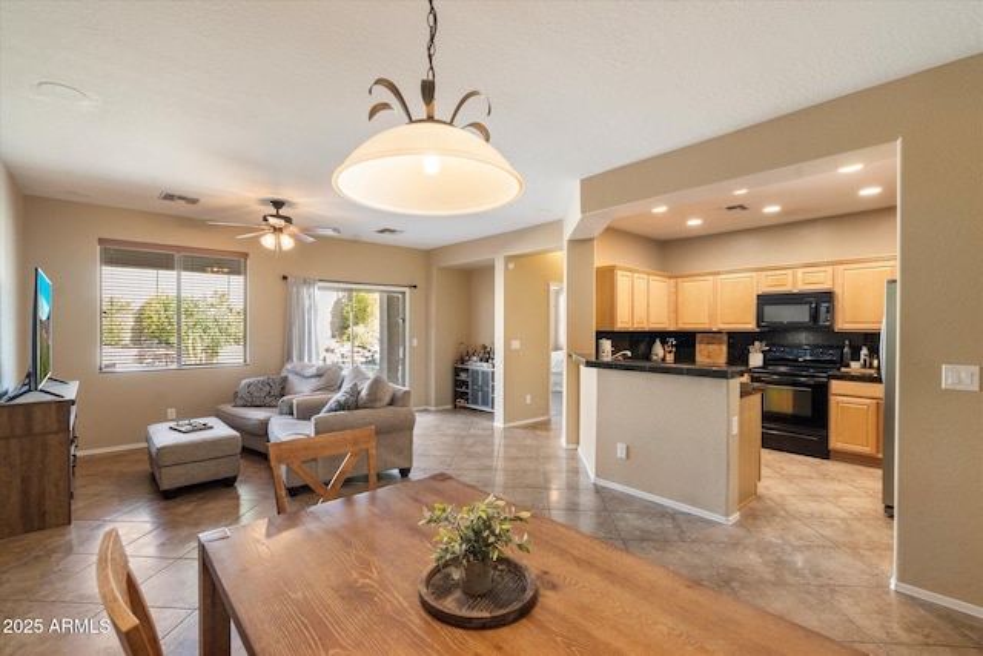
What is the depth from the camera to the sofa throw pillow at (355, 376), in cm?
464.5
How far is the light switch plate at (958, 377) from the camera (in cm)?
218.8
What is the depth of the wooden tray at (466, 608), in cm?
107.7
